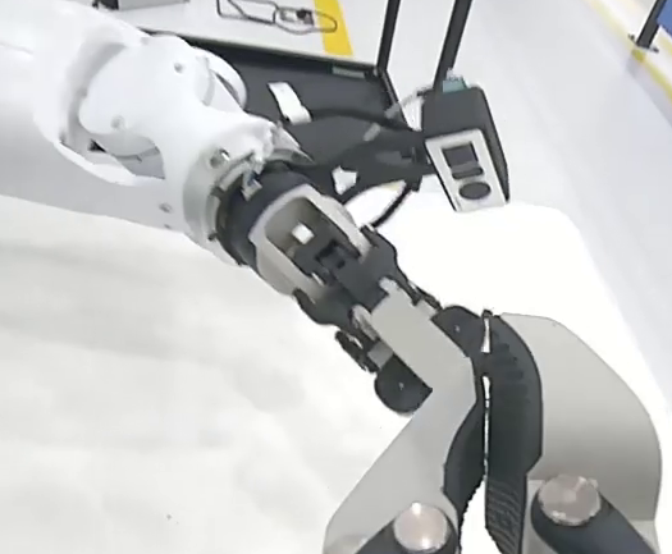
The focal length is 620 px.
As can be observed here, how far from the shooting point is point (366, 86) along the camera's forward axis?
3.906 feet

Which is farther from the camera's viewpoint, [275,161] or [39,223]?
[39,223]

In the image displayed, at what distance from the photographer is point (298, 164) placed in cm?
33.6

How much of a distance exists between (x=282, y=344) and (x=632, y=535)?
0.459 meters

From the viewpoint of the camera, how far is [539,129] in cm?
196.5

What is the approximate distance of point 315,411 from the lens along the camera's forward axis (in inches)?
18.95

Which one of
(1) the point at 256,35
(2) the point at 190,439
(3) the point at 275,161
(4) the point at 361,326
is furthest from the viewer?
(1) the point at 256,35

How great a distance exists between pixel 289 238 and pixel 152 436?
223 millimetres

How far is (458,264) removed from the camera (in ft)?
2.021

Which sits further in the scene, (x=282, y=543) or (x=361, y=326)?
(x=282, y=543)

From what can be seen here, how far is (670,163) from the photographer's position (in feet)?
6.599

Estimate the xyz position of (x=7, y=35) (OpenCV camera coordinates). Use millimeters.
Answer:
(-164, -120, 365)

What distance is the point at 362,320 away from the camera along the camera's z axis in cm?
27.5

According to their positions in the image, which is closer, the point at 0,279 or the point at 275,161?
the point at 275,161

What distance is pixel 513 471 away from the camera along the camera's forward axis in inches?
3.72

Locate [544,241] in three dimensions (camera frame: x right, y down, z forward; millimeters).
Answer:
(221, -36, 666)

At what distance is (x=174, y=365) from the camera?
49.5cm

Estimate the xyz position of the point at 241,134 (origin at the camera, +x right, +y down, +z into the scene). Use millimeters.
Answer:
(-49, -70, 343)

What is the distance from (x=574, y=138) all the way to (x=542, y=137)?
0.430 ft

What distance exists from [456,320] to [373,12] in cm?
227.6

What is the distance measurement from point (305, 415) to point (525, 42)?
7.619 ft

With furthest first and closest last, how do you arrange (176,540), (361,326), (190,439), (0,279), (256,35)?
(256,35), (0,279), (190,439), (176,540), (361,326)

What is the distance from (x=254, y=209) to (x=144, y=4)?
177.1 cm
